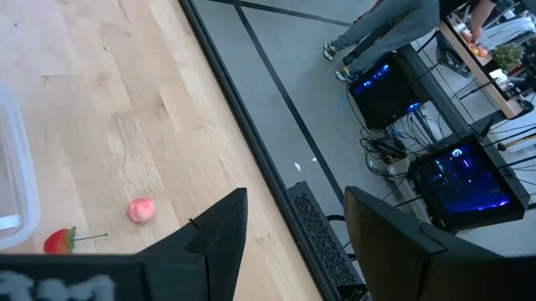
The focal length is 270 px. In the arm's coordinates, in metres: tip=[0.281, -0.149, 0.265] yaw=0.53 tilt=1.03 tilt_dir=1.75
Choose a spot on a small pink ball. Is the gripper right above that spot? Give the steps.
Small pink ball: pixel (142, 205)
Going straight down, the gripper lands at: (157, 281)
Error right in the image ~ -0.038 m
Error up in the image ~ 0.077 m
Image right, in the arm's axes = (cos(yaw), sin(yaw)) = (cos(0.53), sin(0.53)) = (0.863, 0.506)
Image up, in the arm's axes = (-sin(yaw), cos(yaw)) = (-0.506, 0.863)
Move = error right * image right + error up * image up = -0.038 * (0.863, 0.506) + 0.077 * (-0.506, 0.863) = (-0.072, 0.047) m
Target = tip + move = (0.281, -0.149) + (-0.072, 0.047) = (0.209, -0.102) m
Distance to move = sqrt((-0.072)**2 + 0.047**2) = 0.086 m
Lined up (within 0.02 m)? 0.086 >= 0.02, so no
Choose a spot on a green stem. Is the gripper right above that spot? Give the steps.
Green stem: pixel (105, 234)
Going straight down, the gripper lands at: (157, 281)
Error right in the image ~ -0.067 m
Error up in the image ~ 0.044 m
Image right, in the arm's axes = (cos(yaw), sin(yaw)) = (cos(0.53), sin(0.53)) = (0.863, 0.506)
Image up, in the arm's axes = (-sin(yaw), cos(yaw)) = (-0.506, 0.863)
Move = error right * image right + error up * image up = -0.067 * (0.863, 0.506) + 0.044 * (-0.506, 0.863) = (-0.080, 0.004) m
Target = tip + move = (0.281, -0.149) + (-0.080, 0.004) = (0.201, -0.145) m
Distance to move = sqrt((-0.080)**2 + 0.004**2) = 0.080 m
Lined up (within 0.02 m)? 0.080 >= 0.02, so no
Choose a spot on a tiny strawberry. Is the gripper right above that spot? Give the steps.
Tiny strawberry: pixel (59, 245)
Going straight down, the gripper lands at: (157, 281)
Error right in the image ~ -0.104 m
Error up in the image ~ 0.024 m
Image right, in the arm's axes = (cos(yaw), sin(yaw)) = (cos(0.53), sin(0.53)) = (0.863, 0.506)
Image up, in the arm's axes = (-sin(yaw), cos(yaw)) = (-0.506, 0.863)
Move = error right * image right + error up * image up = -0.104 * (0.863, 0.506) + 0.024 * (-0.506, 0.863) = (-0.102, -0.032) m
Target = tip + move = (0.281, -0.149) + (-0.102, -0.032) = (0.179, -0.181) m
Distance to move = sqrt((-0.102)**2 + (-0.032)**2) = 0.107 m
Lined up (within 0.02 m)? 0.107 >= 0.02, so no
